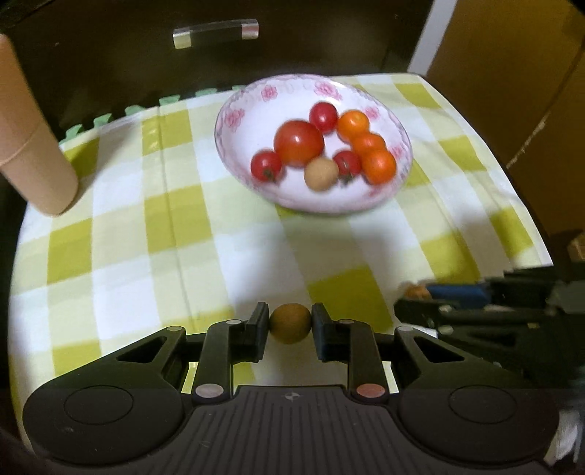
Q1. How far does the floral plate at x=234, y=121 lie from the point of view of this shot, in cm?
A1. The camera is 24.2 centimeters from the floral plate at x=234, y=121.

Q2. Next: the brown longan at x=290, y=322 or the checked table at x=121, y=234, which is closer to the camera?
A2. Pretty sure it's the brown longan.

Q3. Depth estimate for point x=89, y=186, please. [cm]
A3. Roughly 21.9 centimeters.

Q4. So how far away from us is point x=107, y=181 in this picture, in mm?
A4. Maybe 224 millimeters.

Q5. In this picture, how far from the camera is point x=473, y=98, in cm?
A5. The depth is 60.8 centimeters.

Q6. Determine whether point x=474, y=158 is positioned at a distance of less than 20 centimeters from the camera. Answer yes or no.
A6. No.

